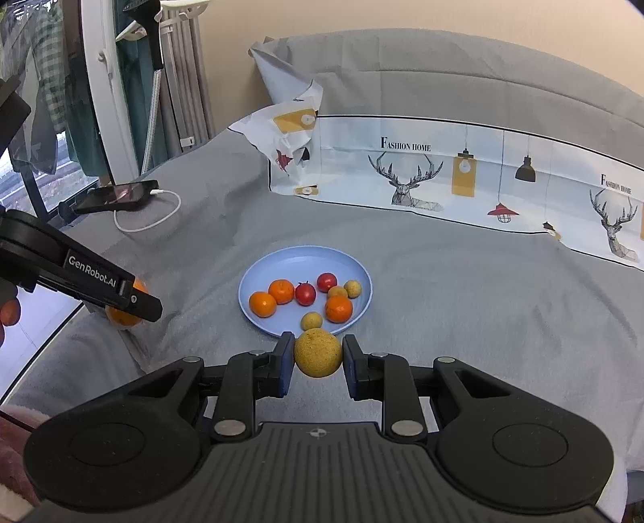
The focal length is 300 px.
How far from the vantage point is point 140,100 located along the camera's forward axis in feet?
2.58

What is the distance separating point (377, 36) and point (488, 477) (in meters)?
0.84

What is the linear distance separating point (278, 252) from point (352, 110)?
1.465 ft

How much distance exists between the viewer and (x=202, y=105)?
985mm

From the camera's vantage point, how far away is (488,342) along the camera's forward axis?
36.1cm

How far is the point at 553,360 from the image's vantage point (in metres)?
0.32

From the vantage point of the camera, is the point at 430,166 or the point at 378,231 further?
the point at 430,166

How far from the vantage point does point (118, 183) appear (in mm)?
991

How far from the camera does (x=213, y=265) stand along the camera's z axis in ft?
1.68

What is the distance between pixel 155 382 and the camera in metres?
0.07

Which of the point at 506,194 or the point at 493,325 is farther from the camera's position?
the point at 506,194

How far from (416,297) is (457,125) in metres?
0.46

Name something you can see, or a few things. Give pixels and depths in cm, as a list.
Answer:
- blue plate (290,258): 51.0 cm
- small yellow fruit (318,352): 12.4 cm

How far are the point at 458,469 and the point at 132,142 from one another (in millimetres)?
1246

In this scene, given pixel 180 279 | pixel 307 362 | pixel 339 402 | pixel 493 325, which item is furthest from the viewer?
pixel 180 279

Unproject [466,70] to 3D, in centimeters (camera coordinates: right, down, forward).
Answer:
(35.1, -47.8, 53.9)

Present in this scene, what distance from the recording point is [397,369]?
0.283 feet

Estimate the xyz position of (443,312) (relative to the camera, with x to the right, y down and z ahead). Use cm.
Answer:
(18.2, 6.3, 41.6)
